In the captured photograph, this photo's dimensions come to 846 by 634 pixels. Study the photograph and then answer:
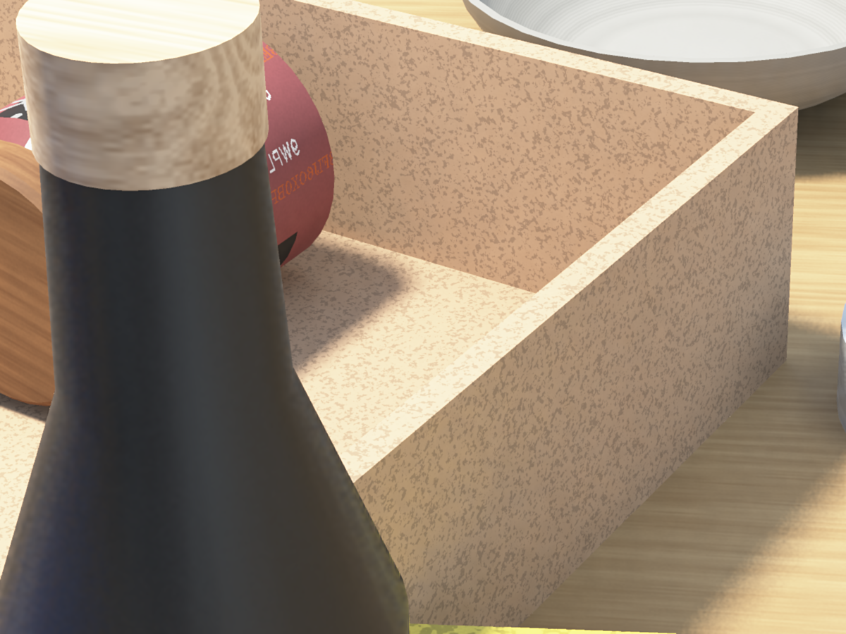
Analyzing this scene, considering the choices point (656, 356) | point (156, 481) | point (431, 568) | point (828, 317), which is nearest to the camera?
point (156, 481)

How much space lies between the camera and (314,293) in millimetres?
707

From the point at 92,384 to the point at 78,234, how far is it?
0.021 meters

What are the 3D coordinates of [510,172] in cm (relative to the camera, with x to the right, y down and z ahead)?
(2.4, -4.0, 68.8)

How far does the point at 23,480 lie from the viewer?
630 mm

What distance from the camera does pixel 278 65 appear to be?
0.677m

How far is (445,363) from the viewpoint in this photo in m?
0.672

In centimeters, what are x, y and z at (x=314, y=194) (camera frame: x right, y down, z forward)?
(-2.9, -3.3, 68.2)

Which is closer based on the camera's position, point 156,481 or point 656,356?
point 156,481

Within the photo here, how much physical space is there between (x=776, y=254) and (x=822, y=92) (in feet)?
0.426

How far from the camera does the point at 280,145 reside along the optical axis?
667 millimetres

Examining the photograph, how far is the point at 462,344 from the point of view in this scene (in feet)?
2.230

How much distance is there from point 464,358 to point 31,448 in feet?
0.508

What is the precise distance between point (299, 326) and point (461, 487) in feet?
0.539

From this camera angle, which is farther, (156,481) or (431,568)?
(431,568)

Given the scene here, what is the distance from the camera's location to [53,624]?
335 millimetres

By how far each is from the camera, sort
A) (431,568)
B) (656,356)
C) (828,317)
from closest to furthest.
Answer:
1. (431,568)
2. (656,356)
3. (828,317)

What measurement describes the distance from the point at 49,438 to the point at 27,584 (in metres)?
0.020

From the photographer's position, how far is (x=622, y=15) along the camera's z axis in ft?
2.823

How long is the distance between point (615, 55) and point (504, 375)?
9.00 inches

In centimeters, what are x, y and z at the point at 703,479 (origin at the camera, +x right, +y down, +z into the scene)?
(7.0, 4.0, 62.6)

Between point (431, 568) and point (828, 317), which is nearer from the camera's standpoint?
point (431, 568)

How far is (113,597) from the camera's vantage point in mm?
329
